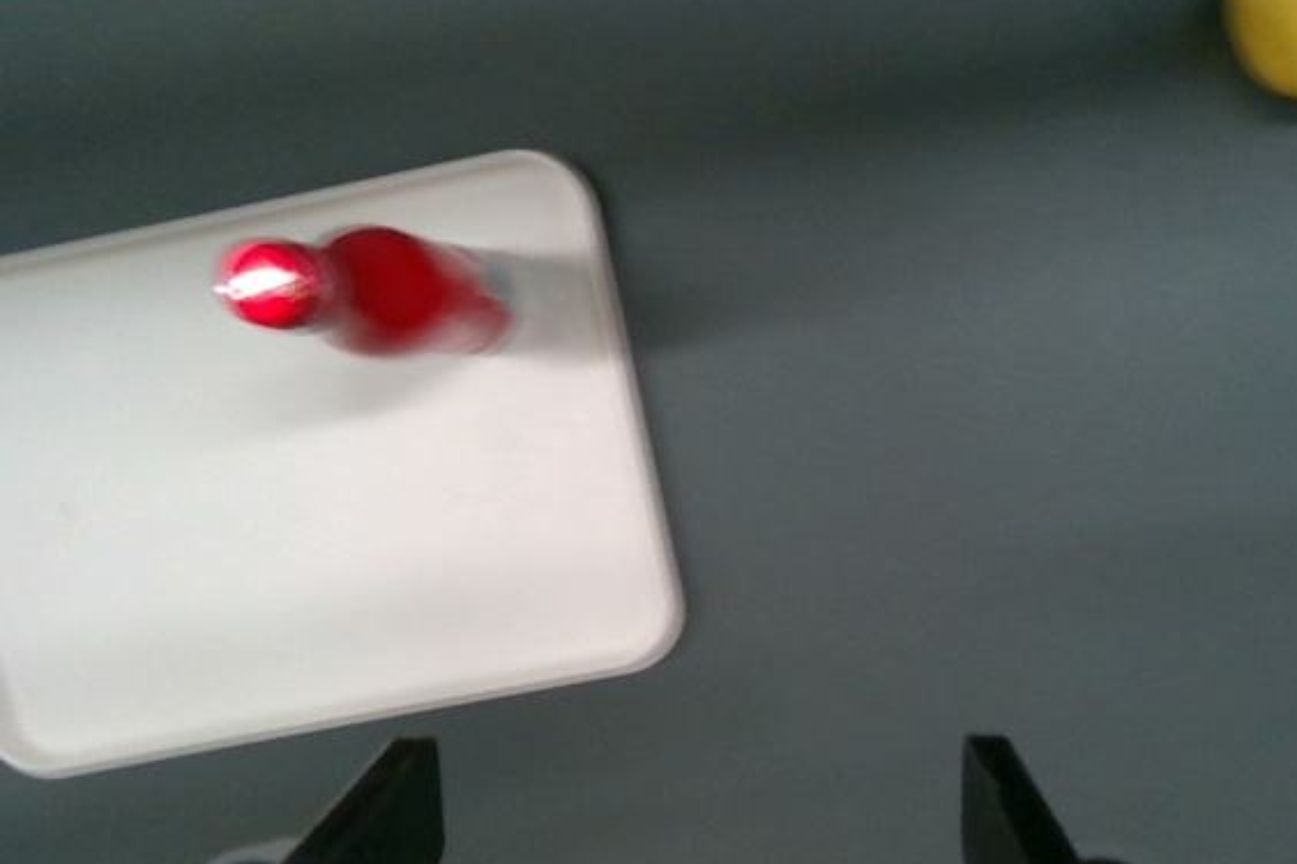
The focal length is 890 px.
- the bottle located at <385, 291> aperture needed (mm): 43
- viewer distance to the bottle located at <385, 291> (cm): 30.0
